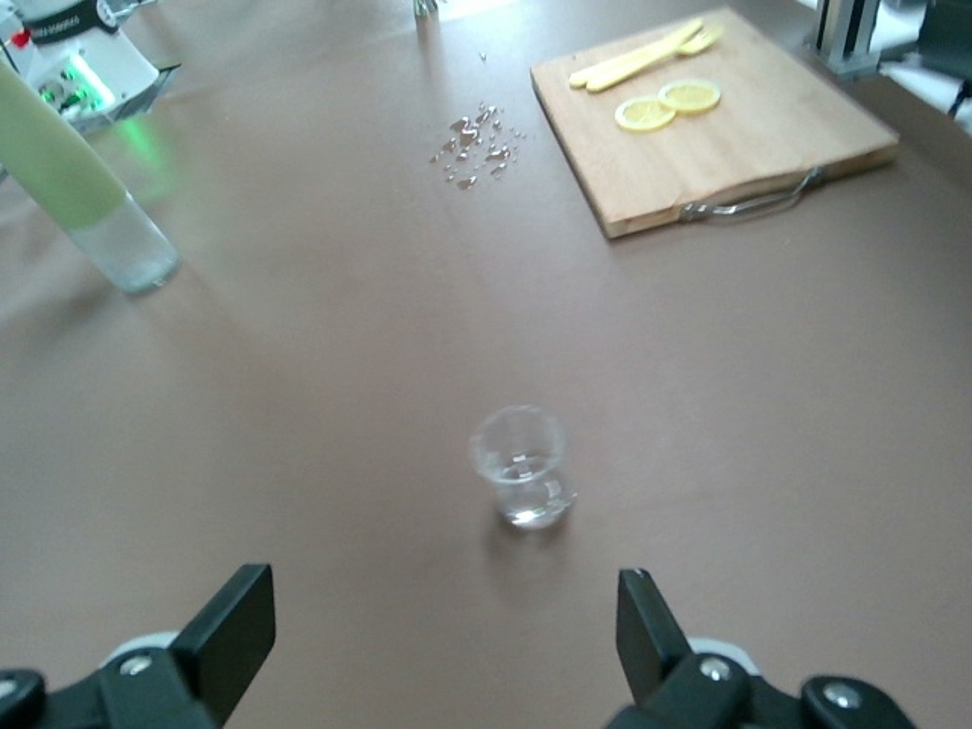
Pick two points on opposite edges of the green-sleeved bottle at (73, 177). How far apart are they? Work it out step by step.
Physical span ≈ 6.9 cm
Endpoints: (42, 207), (98, 155)
Apparent span = √((98 - 42)² + (207 - 155)²) = 76 px
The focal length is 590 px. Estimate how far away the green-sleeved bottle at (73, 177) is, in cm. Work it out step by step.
Distance = focal length × physical span / apparent span = 590 × 6.9 / 76 = 53.6 cm
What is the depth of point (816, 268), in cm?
42.1
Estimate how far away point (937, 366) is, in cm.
35.0
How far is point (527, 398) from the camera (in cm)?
40.6
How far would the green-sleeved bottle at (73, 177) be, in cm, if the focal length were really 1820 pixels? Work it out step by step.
Distance = focal length × physical span / apparent span = 1820 × 6.9 / 76 = 165.2 cm
